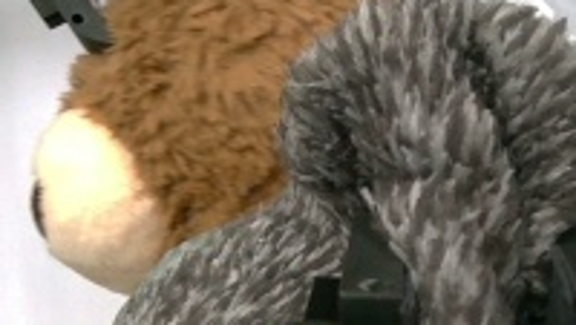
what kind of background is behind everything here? a plain, whitish surface
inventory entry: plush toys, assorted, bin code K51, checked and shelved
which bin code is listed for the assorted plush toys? the bin code listed is K51.
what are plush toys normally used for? they're usually for cuddling, playing with or decorating a room.
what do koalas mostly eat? koalas mostly eat eucalyptus leaves.
What's the camera's distance to the spot at pixel <119, 220> in cm? 18.2
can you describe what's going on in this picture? it's a close-up of fluffy plush material, with a brown furry part that has a smooth cream-colored bulge on the left and shaggy grey fur on the right and along the bottom. some dark gripper-like parts show at the top left and near the bottom, against a pale background.
From the camera's point of view, is the point seen at <514, 113> or the spot at pixel <59, 81> farther away? spot at pixel <59, 81>
Depth of the spot at pixel <220, 90> from the viewer in cm? 18.1
